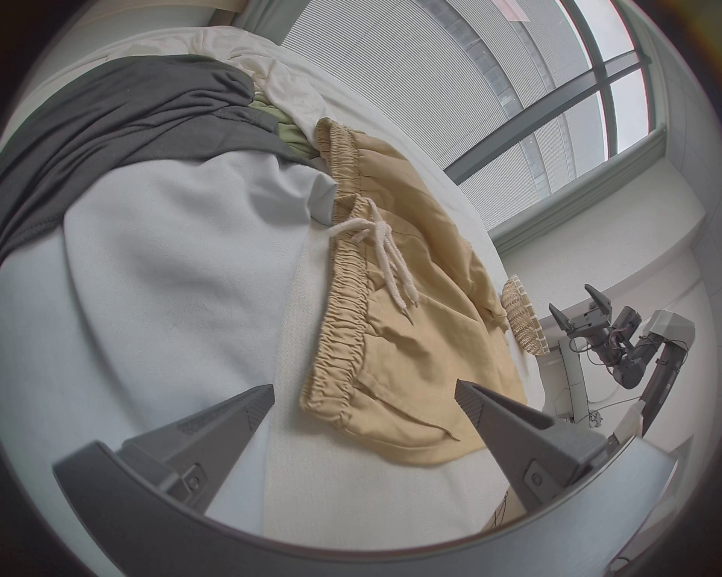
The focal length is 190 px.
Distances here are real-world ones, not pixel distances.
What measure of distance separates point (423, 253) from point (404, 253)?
2.3 cm

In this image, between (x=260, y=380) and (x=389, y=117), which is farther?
(x=389, y=117)

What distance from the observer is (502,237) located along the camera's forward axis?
1.496 meters

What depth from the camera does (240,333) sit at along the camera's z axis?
0.255 feet

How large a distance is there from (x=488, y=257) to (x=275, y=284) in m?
0.822

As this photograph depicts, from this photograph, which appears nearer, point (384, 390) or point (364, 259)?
point (384, 390)

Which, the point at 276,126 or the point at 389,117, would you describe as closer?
the point at 276,126

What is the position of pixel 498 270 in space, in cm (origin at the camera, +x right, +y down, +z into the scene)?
(61.7, -8.1, 75.3)

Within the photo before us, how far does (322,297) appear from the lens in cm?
13.3

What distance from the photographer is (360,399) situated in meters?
0.101

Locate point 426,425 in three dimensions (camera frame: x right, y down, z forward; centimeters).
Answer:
(5.0, 10.3, 12.4)

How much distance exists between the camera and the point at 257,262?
0.323 feet

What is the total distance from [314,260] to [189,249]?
0.085 m

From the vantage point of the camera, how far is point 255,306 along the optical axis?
8.9cm

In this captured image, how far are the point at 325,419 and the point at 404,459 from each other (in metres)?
0.078

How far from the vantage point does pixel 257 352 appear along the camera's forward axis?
3.22 inches

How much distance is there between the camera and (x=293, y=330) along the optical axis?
0.356ft

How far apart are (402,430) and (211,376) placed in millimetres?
113

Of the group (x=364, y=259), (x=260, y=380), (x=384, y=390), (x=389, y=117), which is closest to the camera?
(x=260, y=380)

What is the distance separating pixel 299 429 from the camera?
86 mm

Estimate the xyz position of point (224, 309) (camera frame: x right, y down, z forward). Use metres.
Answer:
(-0.060, 0.009, 0.075)

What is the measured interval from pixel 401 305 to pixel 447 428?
0.383ft

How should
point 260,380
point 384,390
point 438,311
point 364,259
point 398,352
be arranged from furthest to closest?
point 438,311
point 364,259
point 398,352
point 384,390
point 260,380
